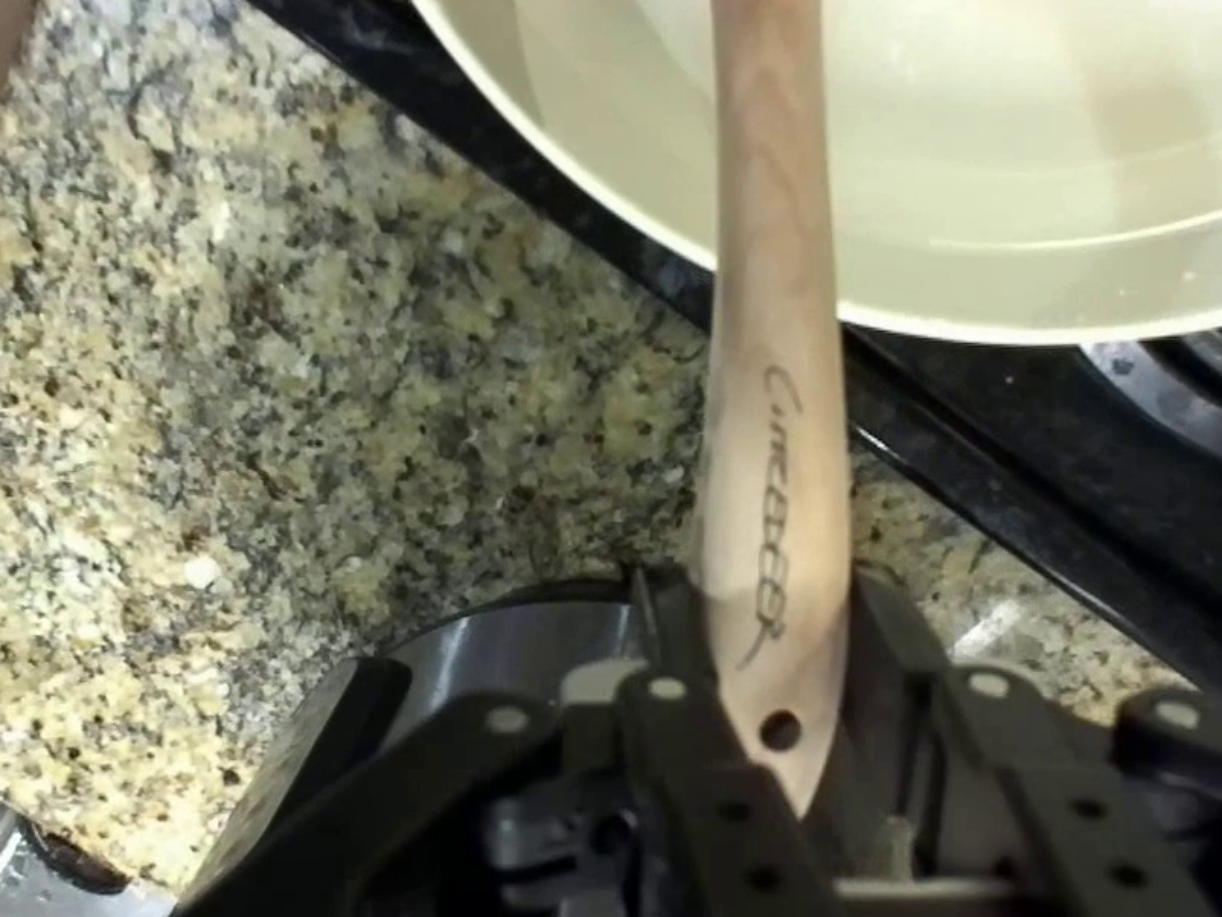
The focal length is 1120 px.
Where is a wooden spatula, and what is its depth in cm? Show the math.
Pixel: (770, 558)
Edge pixels: (707, 400), (843, 400)
Span in pixels = 843 - 707 = 136 px
Actual span ~ 2.0 cm
Depth = focal length * actual span / span in pixels = 1120 * 2.0 / 136 = 16.5 cm
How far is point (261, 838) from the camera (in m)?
0.288
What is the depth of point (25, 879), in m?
0.793
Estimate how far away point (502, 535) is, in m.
0.406
